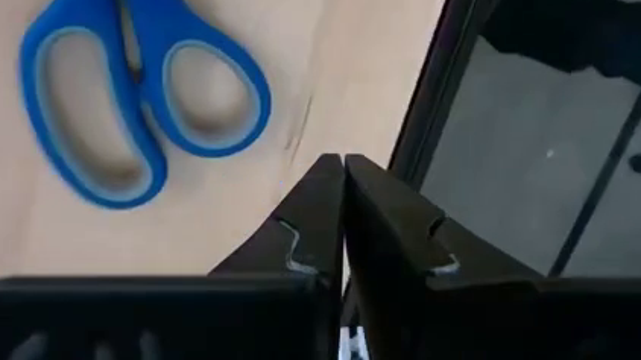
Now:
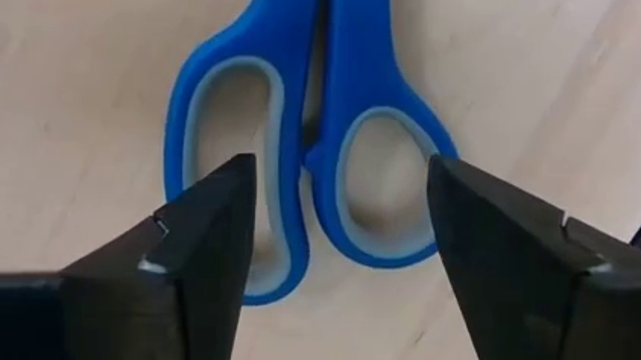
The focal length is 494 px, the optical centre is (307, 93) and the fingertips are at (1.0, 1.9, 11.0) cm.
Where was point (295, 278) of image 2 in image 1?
[159, 180]
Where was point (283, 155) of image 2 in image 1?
[120, 93]
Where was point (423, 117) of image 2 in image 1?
[220, 42]
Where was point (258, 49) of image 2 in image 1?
[75, 19]
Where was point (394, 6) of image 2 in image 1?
out of view
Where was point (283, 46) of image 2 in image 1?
[92, 12]
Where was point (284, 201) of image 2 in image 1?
[133, 128]
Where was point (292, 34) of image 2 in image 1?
[96, 1]
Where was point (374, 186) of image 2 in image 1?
[204, 95]
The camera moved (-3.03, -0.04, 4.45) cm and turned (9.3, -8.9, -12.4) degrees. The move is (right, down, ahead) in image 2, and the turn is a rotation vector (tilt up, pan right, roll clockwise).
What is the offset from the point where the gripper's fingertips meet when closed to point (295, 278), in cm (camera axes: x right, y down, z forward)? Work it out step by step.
Match in image 1: (159, 180)
Lens distortion: small
Without the rotation = (159, 180) rotated by (-9.3, 8.9, 12.4) degrees = (212, 234)
Disparity in x = 212 - 295 = -83 px
Pixels from centre = 212 - 307 = -95 px
Depth = (focal length * move right - pixels from centre * move ahead) / disparity = (494 * (-3.03) - (-95) * 4.45) / (-83) = (-1496.82 - (-422.75)) / (-83) = -1074.07 / (-83) = 12.9 cm
Right of the camera = (x - centre x) * depth / focal length = (295 - 307) * 12.9 / 494 = -0.3 cm
Down from the camera = (y - centre y) * depth / focal length = (278 - 93) * 12.9 / 494 = 4.8 cm
From the fingertips = (right, down, depth) - fingertips = (-0.3, 4.8, 12.9) - (1.0, 1.9, 11.0) = (-1.3, 2.9, 1.9) cm
Between the fingers? no
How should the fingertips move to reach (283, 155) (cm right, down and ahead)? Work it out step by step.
Match in image 1: (120, 93)
Lens distortion: small
Without the rotation = (120, 93) rotated by (-9.3, 8.9, 12.4) degrees = (198, 141)
Disparity in x = 198 - 283 = -85 px
Pixels from centre = 198 - 307 = -109 px
Depth = (focal length * move right - pixels from centre * move ahead) / disparity = (494 * (-3.03) - (-109) * 4.45) / (-85) = (-1496.82 - (-485.05)) / (-85) = -1011.77 / (-85) = 11.9 cm
Right of the camera = (x - centre x) * depth / focal length = (283 - 307) * 11.9 / 494 = -0.6 cm
Down from the camera = (y - centre y) * depth / focal length = (155 - 93) * 11.9 / 494 = 1.5 cm
From the fingertips = (right, down, depth) - fingertips = (-0.6, 1.5, 11.9) - (1.0, 1.9, 11.0) = (-1.6, -0.4, 0.9) cm
Between the fingers? maybe
